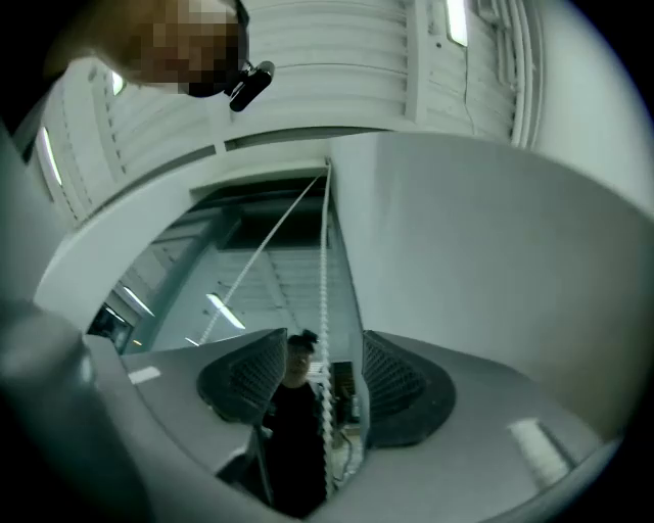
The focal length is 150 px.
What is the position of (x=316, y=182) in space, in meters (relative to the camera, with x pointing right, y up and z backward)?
(-0.074, 0.569, -1.102)

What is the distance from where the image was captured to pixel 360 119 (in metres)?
0.884

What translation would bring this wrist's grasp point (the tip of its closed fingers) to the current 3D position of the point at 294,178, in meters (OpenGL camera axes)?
(-0.232, 0.659, -0.988)

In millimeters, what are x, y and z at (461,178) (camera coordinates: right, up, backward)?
(71, 41, -60)

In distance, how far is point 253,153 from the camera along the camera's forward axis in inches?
36.31

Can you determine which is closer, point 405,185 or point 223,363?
point 223,363

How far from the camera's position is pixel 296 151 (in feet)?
3.104

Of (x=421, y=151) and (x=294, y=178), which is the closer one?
(x=421, y=151)

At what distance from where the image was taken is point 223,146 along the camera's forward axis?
923 millimetres

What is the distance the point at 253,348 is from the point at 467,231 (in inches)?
4.67

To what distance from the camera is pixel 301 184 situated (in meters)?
1.121

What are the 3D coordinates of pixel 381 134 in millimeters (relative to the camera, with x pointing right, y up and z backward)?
(67, 148, -150)

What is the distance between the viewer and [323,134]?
1.028 m

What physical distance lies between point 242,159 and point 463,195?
4.259 feet

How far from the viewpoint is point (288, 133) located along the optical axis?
1.011 m

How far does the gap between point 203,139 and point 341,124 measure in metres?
1.094

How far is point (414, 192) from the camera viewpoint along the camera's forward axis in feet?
0.351

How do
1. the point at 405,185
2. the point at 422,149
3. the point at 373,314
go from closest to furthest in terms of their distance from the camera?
the point at 422,149 → the point at 405,185 → the point at 373,314

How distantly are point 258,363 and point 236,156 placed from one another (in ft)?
4.316

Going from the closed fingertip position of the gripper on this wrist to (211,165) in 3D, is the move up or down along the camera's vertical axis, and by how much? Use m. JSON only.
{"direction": "up", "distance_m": 0.634}

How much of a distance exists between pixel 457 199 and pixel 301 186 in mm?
1212

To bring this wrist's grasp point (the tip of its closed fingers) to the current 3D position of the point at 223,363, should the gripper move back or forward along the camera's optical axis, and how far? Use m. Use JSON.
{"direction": "back", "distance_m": 0.063}

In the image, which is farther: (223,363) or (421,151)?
(421,151)

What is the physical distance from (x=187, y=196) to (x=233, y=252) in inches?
16.05

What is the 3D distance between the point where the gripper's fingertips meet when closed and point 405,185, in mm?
140

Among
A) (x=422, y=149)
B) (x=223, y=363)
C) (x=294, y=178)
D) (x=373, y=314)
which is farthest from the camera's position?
(x=294, y=178)

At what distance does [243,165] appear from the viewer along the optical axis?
95.8 centimetres
